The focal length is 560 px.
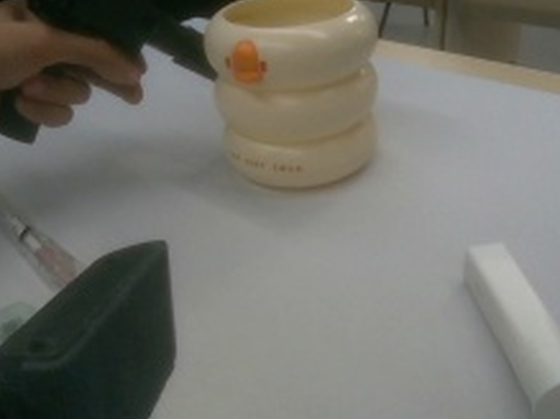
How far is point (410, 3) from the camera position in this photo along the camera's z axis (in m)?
1.734

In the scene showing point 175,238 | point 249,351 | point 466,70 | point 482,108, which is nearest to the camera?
point 249,351

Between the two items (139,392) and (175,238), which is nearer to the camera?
(139,392)

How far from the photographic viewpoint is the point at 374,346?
23.9 cm

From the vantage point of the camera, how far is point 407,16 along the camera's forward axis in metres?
2.264

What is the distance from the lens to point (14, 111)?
0.336 m

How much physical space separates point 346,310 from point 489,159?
0.168 metres

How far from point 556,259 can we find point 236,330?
164 millimetres

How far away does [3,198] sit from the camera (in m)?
0.377

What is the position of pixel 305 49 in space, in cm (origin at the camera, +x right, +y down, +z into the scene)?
(1.4, -8.4, 29.7)

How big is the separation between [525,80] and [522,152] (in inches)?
7.01

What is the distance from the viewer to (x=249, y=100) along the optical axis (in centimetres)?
32.1

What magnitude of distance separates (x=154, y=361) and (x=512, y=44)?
219.2 centimetres

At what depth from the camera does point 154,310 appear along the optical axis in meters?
0.088

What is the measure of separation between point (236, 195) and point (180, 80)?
0.211 m

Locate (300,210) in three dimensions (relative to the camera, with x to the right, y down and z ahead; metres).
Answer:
(0.013, 0.001, 0.332)

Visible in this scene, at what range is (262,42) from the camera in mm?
298

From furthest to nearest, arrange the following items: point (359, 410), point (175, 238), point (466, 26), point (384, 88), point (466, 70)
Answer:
point (466, 26), point (466, 70), point (384, 88), point (175, 238), point (359, 410)

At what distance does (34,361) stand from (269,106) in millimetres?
264

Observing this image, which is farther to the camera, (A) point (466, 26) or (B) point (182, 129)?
(A) point (466, 26)

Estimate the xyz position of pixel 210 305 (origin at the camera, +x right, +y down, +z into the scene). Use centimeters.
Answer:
(-3.3, 4.7, 27.3)

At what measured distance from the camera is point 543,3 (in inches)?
58.78

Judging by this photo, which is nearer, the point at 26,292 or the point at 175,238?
the point at 26,292
